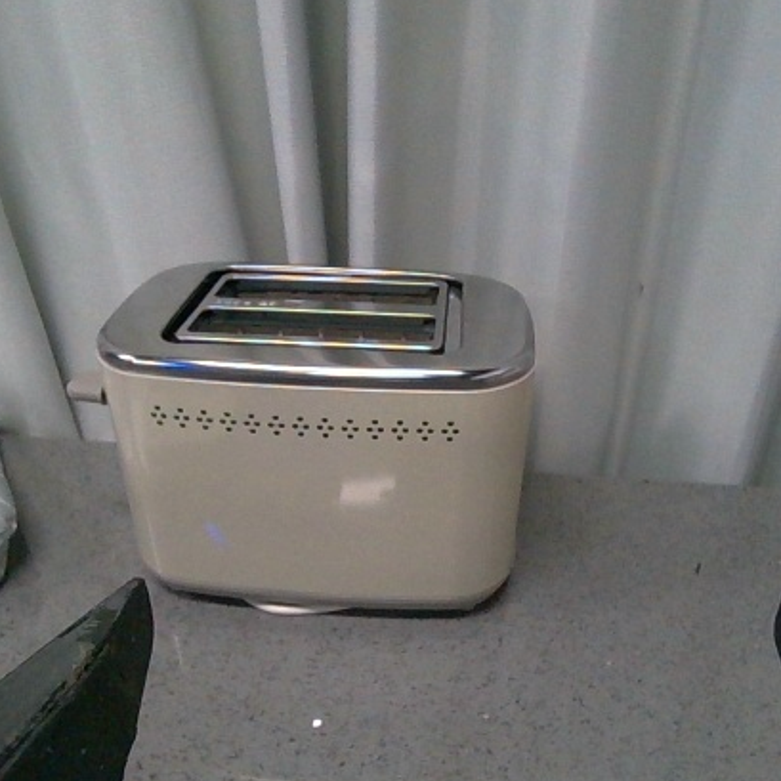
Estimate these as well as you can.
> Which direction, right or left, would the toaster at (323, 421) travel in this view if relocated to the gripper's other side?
Right
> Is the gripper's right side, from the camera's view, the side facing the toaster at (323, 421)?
No
